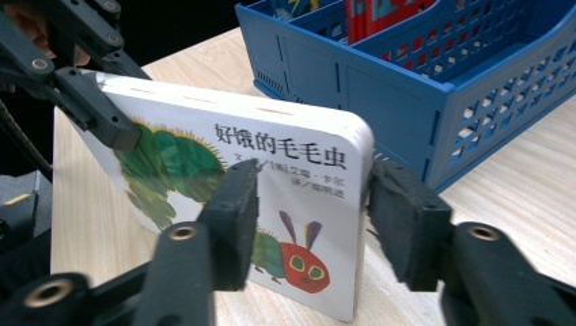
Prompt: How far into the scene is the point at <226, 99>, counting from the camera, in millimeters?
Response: 98 mm

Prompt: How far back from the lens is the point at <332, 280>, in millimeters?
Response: 137 mm

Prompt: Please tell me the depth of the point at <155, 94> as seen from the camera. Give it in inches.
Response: 4.8 in

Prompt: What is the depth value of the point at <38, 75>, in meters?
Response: 0.124 m

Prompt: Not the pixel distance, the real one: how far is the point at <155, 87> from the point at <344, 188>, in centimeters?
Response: 9.4 cm

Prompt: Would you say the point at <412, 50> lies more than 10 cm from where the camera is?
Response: yes

